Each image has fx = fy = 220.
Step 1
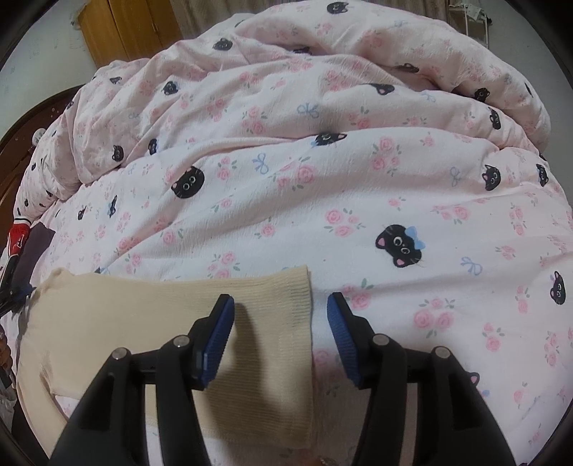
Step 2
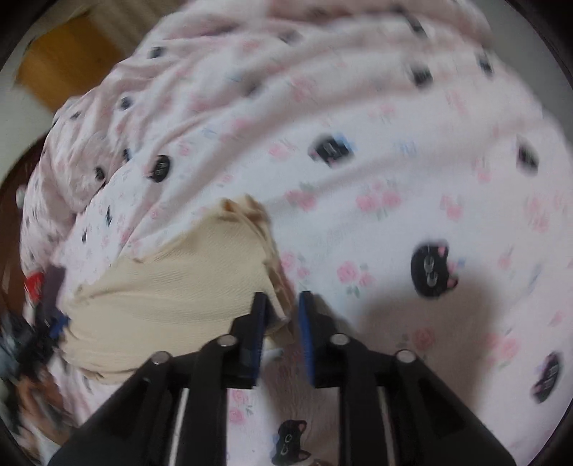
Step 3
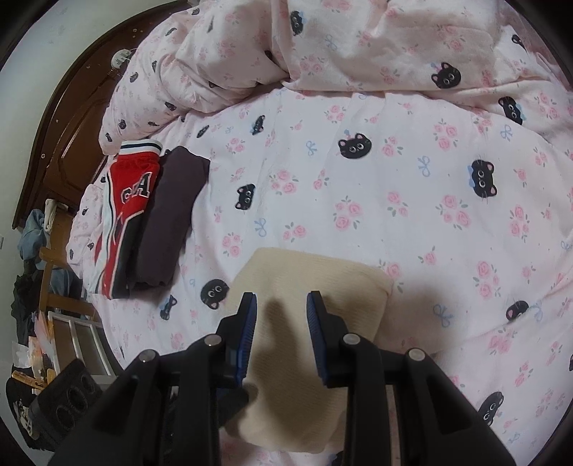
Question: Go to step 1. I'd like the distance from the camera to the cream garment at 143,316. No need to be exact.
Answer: 5in

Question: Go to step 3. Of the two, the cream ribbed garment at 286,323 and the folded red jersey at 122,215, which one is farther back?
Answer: The folded red jersey

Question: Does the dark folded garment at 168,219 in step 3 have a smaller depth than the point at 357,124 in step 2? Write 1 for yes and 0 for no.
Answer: 0

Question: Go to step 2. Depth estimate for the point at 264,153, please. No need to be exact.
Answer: 7in

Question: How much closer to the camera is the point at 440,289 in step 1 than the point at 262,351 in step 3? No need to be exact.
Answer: 1in

